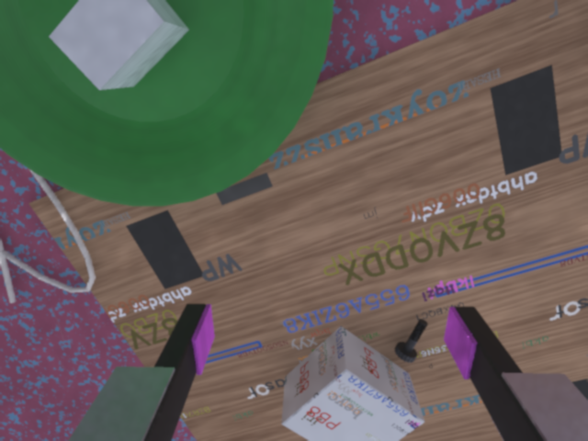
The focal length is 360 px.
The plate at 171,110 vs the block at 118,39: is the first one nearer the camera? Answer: no
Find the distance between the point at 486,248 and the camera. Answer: about 8.5 inches
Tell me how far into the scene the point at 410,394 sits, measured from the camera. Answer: about 9.2 inches
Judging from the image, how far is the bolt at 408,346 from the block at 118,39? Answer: about 9.2 inches
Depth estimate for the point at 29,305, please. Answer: about 9.8 inches
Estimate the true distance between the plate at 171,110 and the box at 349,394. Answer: about 7.5 inches
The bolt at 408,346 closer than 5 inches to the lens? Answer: no
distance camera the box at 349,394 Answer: about 8.4 inches
